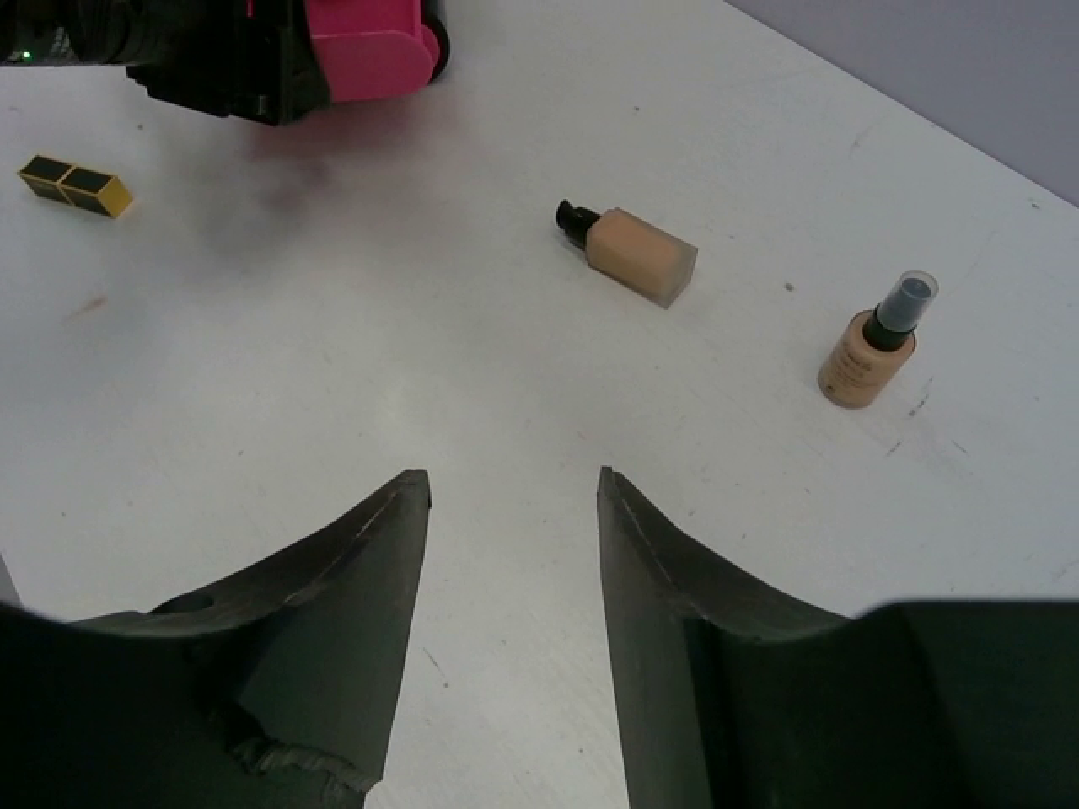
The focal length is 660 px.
Tell me which of the lipstick and the bottle is more distant from the lens.
Answer:
lipstick
To pick up the foundation tube, how wide is it across in metres? Digits only.
Answer:
0.042
What is the true length of the foundation tube, not its size in pixels in metres? Digits only.
Answer:
0.103
What's the depth of the foundation tube in this frame in metres? Digits only.
Answer:
0.426
